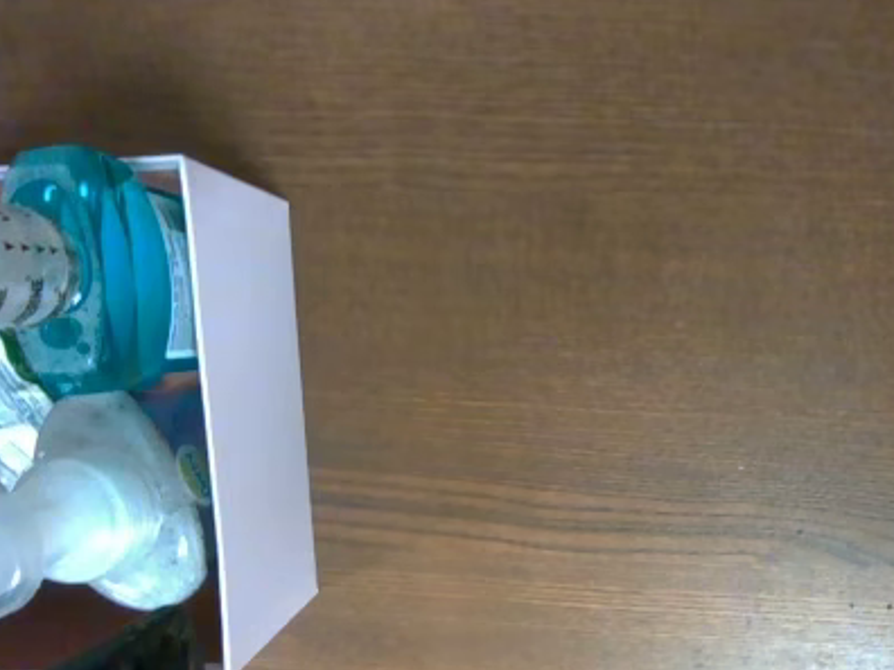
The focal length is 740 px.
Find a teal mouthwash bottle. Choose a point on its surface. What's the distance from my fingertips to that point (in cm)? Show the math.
Where the fingertips would meet: pixel (549, 647), depth ≈ 9.5 cm
Teal mouthwash bottle: pixel (57, 265), depth ≈ 20.0 cm
Ahead = object depth − fingertip depth = 20.0 − 9.5 = 10.5 cm
Right of the fingertips ≈ -13.6 cm
Down from the fingertips ≈ -6.6 cm
Distance = √(ahead² + right² + down²) = √(10.5² + (-13.6)² + (-6.6)²) = 18.4 cm
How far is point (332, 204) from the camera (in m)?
0.345
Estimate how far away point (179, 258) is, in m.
0.245
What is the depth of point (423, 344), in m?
0.348
